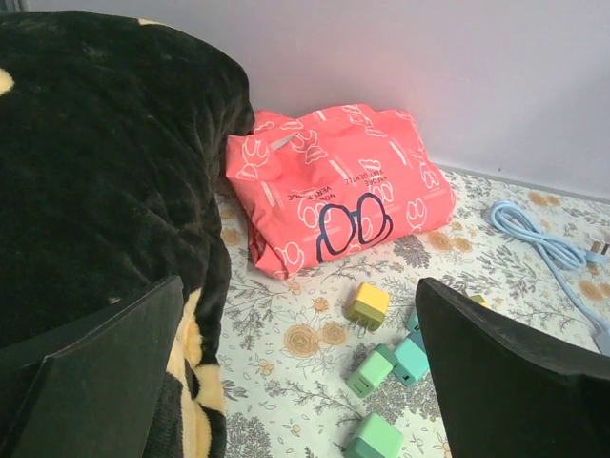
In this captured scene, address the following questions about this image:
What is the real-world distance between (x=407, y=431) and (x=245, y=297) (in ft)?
0.740

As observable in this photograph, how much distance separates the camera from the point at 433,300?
0.131 metres

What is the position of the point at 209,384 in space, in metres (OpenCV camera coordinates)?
(-0.071, 0.115, 0.302)

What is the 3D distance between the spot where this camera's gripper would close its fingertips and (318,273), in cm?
37.6

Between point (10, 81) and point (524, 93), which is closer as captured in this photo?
point (10, 81)

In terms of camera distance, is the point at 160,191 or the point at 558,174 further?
the point at 558,174

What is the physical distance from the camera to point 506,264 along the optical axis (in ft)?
2.071

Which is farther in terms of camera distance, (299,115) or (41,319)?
(299,115)

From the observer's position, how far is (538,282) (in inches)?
24.64

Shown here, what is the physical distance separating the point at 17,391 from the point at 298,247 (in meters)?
0.414

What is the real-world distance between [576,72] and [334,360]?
1.927 ft

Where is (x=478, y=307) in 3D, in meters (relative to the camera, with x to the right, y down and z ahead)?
(0.047, 0.021, 0.111)

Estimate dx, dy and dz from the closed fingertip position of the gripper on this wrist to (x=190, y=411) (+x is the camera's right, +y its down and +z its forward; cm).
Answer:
(-7.5, 10.1, 12.1)

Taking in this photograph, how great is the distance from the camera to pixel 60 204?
0.824 ft

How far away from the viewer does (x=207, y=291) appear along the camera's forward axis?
34.8cm

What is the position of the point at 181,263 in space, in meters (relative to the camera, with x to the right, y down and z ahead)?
(-0.094, 0.026, 0.311)

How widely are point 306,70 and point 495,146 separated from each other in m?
0.379

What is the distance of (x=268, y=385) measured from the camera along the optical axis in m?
0.415

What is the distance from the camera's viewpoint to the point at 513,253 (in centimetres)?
65.4

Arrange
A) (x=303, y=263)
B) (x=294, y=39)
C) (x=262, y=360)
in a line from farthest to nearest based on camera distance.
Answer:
(x=294, y=39) > (x=303, y=263) > (x=262, y=360)

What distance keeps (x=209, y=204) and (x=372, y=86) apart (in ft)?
1.201

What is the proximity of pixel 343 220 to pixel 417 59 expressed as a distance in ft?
0.977

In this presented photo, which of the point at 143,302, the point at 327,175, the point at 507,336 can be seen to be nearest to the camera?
the point at 507,336

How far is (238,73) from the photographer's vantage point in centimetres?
48.9

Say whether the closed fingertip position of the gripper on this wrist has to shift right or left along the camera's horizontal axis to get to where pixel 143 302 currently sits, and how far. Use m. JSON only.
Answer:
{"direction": "left", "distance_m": 0.044}

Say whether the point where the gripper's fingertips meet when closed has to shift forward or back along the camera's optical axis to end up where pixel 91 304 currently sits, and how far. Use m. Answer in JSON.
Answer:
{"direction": "forward", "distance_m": 0.078}

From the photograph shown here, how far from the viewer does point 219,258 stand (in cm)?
38.3
